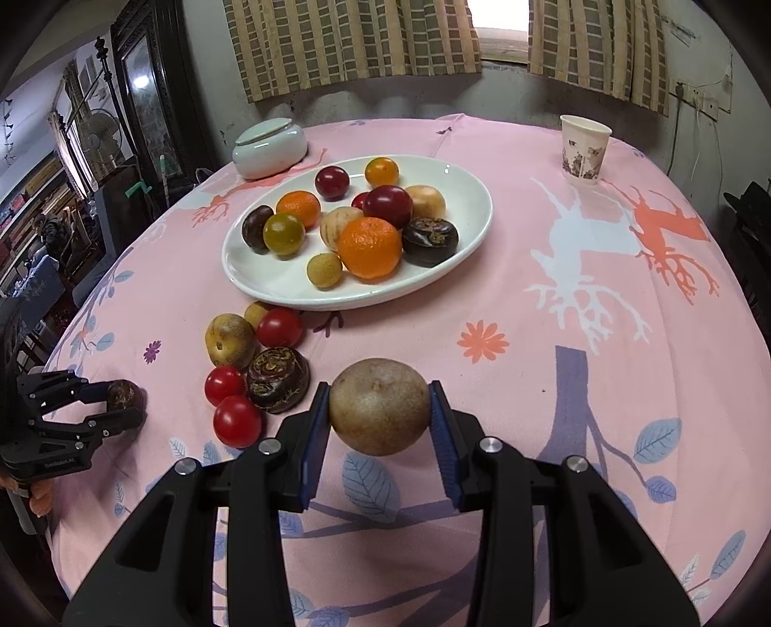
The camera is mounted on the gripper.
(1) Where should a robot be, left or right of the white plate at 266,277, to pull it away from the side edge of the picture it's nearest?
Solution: right
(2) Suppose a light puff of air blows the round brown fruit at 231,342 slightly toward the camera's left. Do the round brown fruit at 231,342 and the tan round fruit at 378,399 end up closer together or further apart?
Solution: further apart
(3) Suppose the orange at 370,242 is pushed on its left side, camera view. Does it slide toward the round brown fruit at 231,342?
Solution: no
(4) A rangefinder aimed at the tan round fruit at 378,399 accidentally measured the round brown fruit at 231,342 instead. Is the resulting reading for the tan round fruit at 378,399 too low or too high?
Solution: too high
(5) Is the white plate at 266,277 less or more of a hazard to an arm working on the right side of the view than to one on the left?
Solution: less
